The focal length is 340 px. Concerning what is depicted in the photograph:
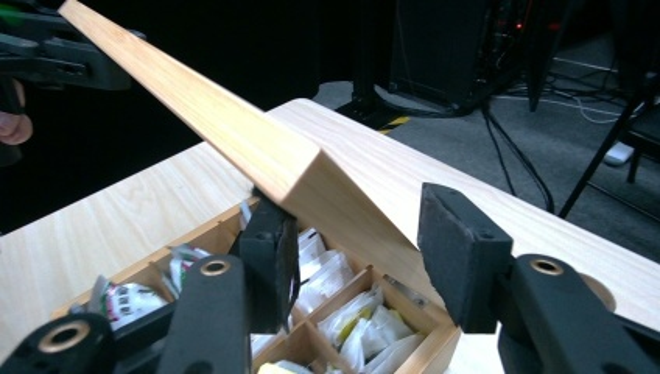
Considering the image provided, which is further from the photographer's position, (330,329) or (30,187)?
(30,187)

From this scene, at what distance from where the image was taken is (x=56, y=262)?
41.1 cm

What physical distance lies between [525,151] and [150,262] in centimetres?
157.4

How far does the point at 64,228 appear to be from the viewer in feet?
1.49

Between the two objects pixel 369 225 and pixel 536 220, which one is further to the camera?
pixel 536 220

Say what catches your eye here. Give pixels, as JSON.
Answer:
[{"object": "lid", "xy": [195, 109]}]

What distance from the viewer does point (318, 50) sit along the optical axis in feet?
5.09

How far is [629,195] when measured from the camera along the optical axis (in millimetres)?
1240

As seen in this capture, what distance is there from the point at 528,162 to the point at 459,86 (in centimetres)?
48.4

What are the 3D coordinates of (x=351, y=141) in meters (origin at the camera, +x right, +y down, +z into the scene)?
(0.035, -0.074, 0.552)

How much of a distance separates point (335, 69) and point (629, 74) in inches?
58.35

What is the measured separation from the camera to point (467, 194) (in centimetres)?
43.9

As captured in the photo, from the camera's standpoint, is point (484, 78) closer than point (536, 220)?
No

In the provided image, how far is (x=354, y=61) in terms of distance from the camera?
1.57 m

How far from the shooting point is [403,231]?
1.311 feet

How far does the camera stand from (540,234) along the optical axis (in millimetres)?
381

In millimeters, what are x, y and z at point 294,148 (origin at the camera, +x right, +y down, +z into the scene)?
(-7, -8, 71)

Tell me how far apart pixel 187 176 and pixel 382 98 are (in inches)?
55.80
